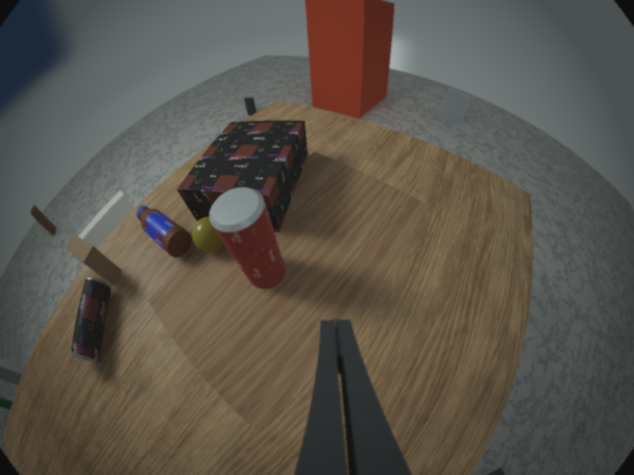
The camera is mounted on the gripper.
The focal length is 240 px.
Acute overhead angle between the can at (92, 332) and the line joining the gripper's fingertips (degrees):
83 deg
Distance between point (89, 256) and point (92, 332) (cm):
11.8 centimeters
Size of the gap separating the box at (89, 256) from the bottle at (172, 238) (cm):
8.2 centimeters
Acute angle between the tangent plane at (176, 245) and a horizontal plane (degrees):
90 deg
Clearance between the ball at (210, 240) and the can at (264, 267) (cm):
4.8 centimeters
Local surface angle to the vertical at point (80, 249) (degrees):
90 deg
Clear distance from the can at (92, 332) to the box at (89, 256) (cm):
0.8 centimeters
